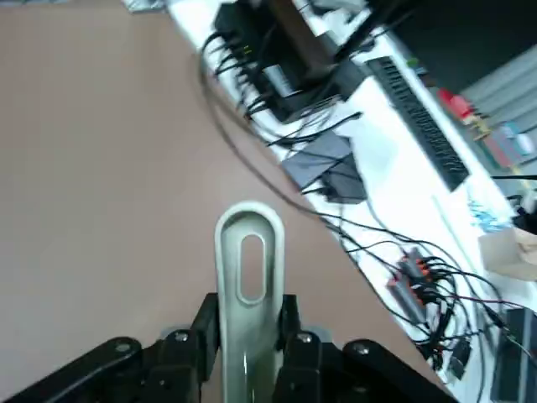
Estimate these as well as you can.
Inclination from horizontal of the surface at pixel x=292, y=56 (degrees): 86
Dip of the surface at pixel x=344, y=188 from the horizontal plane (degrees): 10
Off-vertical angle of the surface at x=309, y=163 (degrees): 64
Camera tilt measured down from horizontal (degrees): 53
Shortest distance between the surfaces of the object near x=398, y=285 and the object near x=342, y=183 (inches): 6.4
